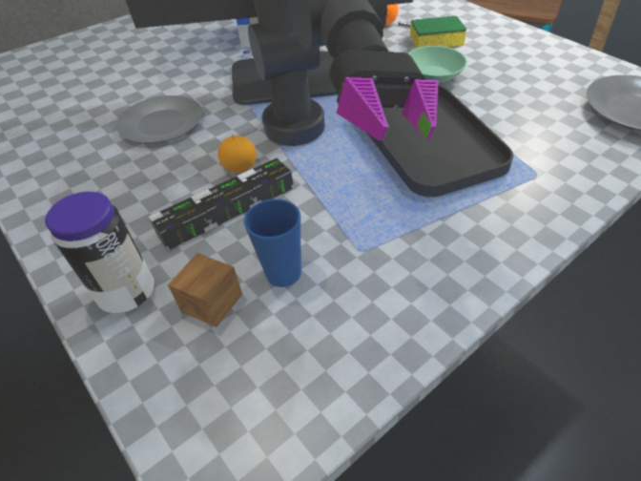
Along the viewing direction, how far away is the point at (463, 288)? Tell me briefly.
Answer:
Maybe 62.3 cm.
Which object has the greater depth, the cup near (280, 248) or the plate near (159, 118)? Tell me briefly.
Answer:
The farther one is the plate.
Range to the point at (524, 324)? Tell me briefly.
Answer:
Its depth is about 143.6 cm.
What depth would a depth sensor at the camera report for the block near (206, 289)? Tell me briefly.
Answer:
58.5 cm, roughly.
